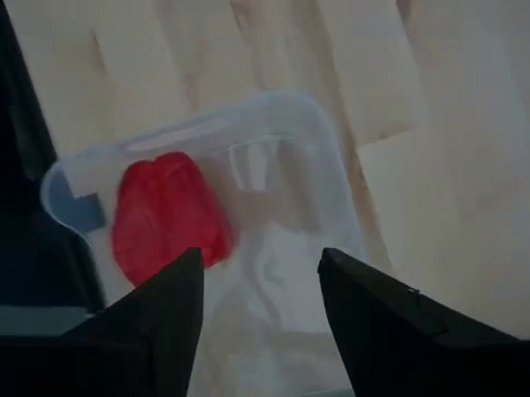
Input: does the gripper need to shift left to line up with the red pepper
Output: yes
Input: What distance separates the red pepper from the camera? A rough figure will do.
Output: Roughly 18 centimeters from the viewpoint.
